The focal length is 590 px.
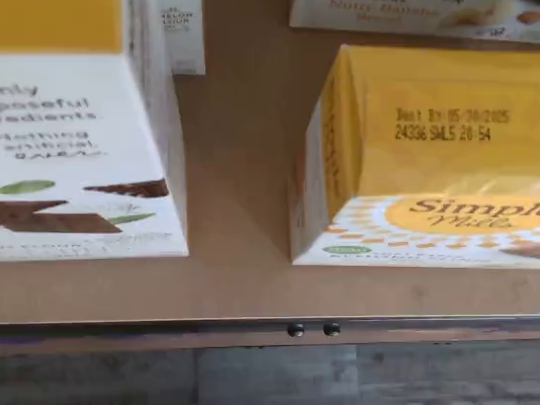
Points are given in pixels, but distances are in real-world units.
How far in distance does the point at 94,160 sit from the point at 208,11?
194mm

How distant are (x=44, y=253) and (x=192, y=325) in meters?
0.084

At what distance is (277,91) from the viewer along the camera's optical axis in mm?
305

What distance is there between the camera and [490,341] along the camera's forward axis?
1003 mm

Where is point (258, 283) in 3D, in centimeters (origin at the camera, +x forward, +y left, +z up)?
(28.2, 0.6, -3.8)

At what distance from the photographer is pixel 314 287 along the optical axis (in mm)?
283

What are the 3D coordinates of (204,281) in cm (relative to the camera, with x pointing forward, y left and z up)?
(28.0, 3.1, -3.7)

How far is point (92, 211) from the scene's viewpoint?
0.595ft

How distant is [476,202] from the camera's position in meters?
0.164

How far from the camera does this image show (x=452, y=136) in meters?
0.159

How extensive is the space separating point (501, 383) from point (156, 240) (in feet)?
2.985

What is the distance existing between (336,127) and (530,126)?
2.06 inches

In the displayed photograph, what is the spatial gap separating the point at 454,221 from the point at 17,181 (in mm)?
125

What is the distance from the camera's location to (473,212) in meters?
0.174

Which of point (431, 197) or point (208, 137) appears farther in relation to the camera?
point (208, 137)

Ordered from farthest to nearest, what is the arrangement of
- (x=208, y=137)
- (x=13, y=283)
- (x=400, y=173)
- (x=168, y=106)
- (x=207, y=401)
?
1. (x=207, y=401)
2. (x=208, y=137)
3. (x=13, y=283)
4. (x=168, y=106)
5. (x=400, y=173)

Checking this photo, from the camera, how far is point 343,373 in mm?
972

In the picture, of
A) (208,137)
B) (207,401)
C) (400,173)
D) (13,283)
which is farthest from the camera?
(207,401)

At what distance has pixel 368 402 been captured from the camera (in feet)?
3.161

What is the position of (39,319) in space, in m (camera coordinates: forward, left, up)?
(0.271, 0.105, -0.053)

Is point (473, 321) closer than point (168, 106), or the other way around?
point (168, 106)

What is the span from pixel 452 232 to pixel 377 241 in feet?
0.088
